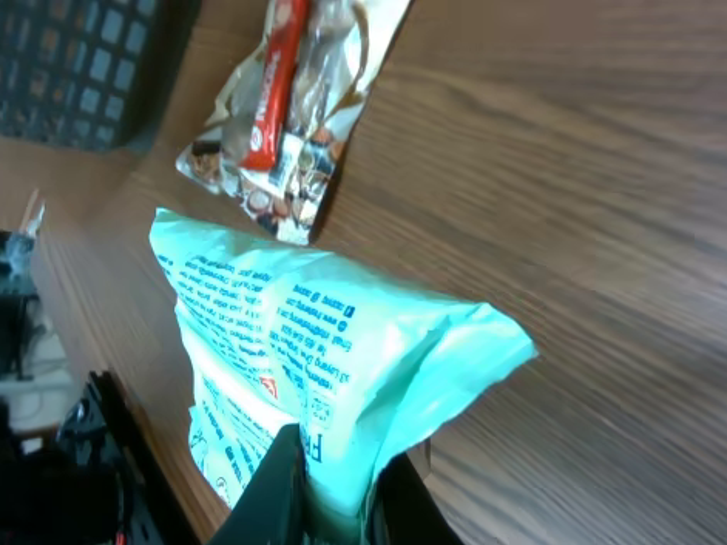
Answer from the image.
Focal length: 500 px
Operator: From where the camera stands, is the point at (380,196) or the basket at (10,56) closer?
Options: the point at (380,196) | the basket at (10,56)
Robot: the point at (380,196)
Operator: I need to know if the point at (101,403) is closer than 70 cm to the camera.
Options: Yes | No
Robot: Yes
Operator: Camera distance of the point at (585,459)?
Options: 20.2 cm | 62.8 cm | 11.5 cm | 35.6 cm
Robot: 20.2 cm
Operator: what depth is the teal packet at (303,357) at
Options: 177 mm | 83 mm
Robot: 83 mm
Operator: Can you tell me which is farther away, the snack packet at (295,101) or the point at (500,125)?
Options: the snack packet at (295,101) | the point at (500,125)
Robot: the snack packet at (295,101)
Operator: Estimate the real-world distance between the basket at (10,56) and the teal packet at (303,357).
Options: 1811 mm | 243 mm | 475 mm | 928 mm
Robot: 475 mm
